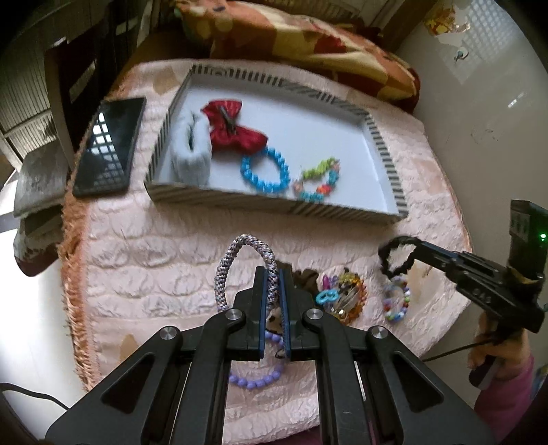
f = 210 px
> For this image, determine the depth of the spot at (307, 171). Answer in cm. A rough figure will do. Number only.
25
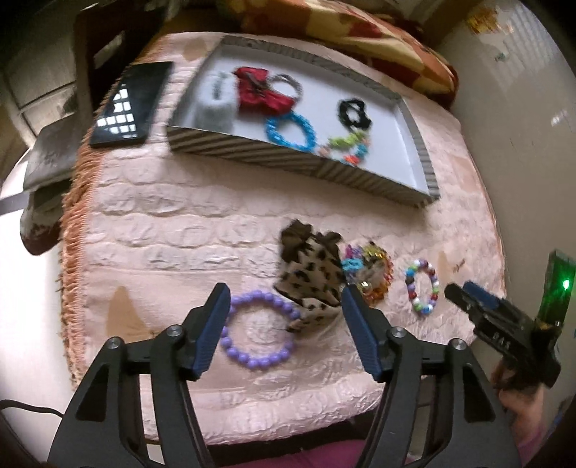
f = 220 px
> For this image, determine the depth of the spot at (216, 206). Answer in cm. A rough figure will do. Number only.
18
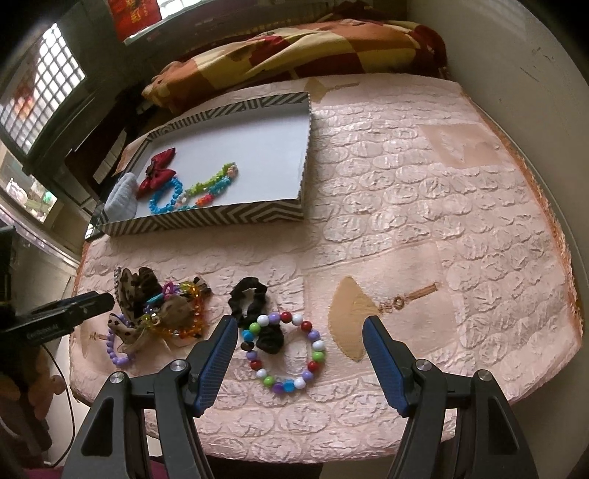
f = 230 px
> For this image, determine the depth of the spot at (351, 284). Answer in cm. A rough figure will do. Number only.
19
